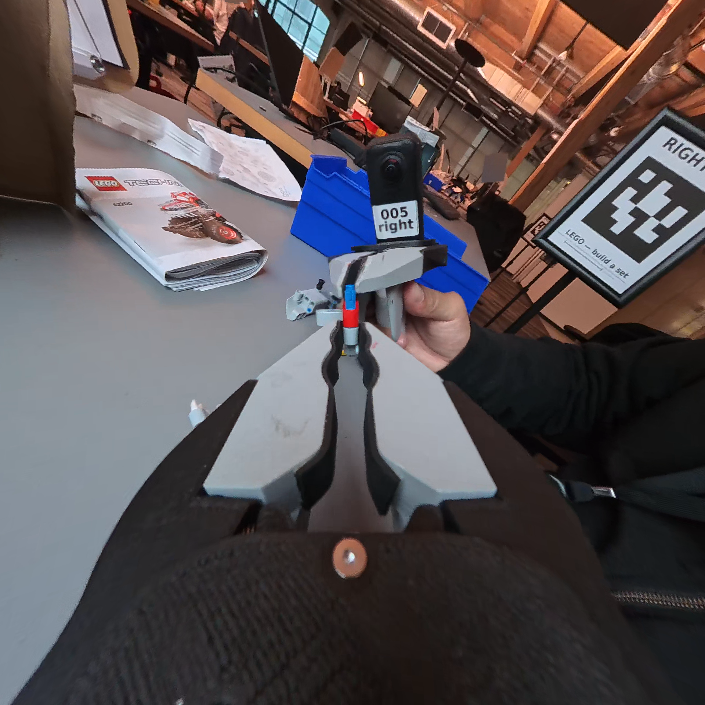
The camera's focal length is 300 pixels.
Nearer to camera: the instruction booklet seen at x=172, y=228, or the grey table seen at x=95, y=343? the grey table
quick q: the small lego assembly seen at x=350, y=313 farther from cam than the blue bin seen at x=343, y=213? nope
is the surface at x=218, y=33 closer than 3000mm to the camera nope
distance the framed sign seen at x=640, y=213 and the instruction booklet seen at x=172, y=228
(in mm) 857mm
